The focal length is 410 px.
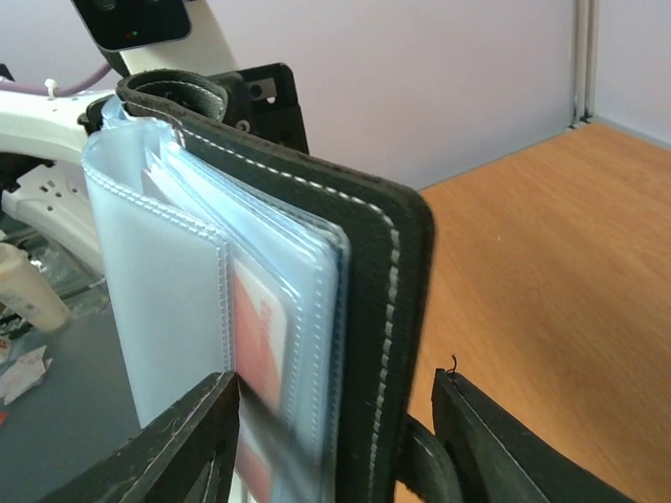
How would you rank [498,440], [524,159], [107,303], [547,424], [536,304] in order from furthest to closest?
1. [107,303]
2. [524,159]
3. [536,304]
4. [547,424]
5. [498,440]

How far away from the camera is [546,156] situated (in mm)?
725

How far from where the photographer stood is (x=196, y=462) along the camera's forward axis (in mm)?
70

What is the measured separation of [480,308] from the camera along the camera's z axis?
0.516 metres

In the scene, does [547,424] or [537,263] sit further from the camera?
[537,263]

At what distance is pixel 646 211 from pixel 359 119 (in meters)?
0.464

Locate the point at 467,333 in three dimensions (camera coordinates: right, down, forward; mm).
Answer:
(162, 103, 495)

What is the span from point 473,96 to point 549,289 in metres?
0.429

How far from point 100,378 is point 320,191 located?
2.337 feet

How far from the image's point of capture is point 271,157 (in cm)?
7.0

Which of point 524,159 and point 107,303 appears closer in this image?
point 524,159

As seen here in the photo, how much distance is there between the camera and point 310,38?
66.1cm

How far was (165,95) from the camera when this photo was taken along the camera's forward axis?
134 mm

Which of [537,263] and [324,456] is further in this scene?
[537,263]

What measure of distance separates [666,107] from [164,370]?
0.824 metres

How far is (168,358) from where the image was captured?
110 millimetres

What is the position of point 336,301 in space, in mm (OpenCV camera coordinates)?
(1, 8, 63)

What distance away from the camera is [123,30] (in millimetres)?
171

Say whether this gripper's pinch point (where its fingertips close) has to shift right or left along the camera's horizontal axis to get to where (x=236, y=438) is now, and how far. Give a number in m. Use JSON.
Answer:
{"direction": "left", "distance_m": 0.023}

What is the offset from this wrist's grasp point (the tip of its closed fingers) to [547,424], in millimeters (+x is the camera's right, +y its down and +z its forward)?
(203, 133, 290)

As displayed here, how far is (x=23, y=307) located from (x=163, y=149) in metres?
0.827

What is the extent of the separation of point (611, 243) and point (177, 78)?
1.885 ft

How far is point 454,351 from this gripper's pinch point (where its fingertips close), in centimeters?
41.9

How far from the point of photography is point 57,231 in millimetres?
442

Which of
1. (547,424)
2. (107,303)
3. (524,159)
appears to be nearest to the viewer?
(547,424)

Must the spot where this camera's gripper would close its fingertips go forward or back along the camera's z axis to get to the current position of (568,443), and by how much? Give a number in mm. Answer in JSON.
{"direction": "forward", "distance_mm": 273}

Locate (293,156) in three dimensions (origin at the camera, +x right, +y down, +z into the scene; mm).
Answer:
(-7, -15, 68)
